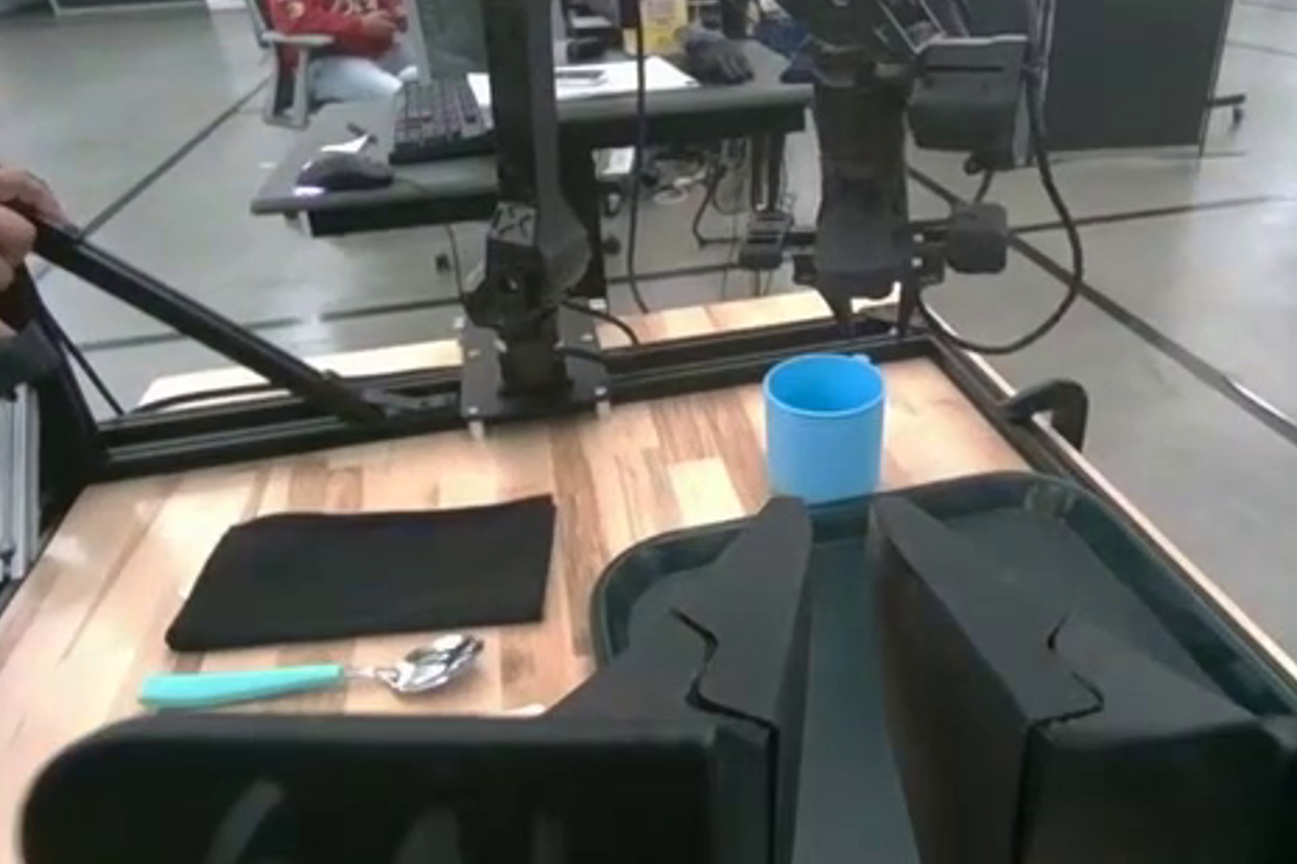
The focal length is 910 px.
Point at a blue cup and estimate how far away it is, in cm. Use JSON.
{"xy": [823, 387], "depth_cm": 68.3}
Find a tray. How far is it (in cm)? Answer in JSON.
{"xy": [1035, 521], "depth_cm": 63.3}
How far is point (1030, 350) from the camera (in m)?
2.658
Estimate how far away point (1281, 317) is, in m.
2.796
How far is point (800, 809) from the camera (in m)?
0.447
